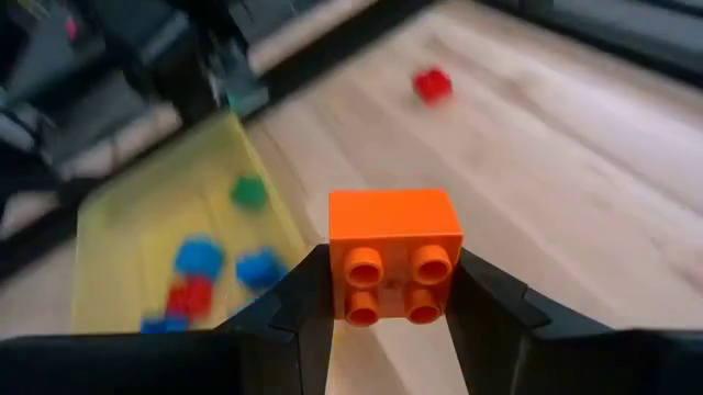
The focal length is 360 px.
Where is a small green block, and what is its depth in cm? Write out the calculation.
Pixel: (247, 193)
Endpoints: (231, 193), (266, 193)
Size in pixels = 266 - 231 = 35 px
Real size ≈ 3.8 cm
Distance from the camera = focal length * real size / size in pixels = 360 * 3.8 / 35 = 39.1 cm
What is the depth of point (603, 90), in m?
0.317
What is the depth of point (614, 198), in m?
0.260
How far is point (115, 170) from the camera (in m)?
0.491
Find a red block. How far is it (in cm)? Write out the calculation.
Pixel: (431, 81)
Endpoints: (416, 93), (448, 76)
Size in pixels = sqrt((448 - 416)^2 + (93 - 76)^2) = 36 px
Real size ≈ 3.7 cm
Distance from the camera = focal length * real size / size in pixels = 360 * 3.7 / 36 = 37.0 cm
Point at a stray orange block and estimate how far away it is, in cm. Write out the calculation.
Pixel: (397, 235)
Endpoints: (331, 259), (458, 257)
Size in pixels = sqrt((458 - 331)^2 + (259 - 257)^2) = 127 px
Real size ≈ 3.1 cm
Distance from the camera = focal length * real size / size in pixels = 360 * 3.1 / 127 = 8.8 cm
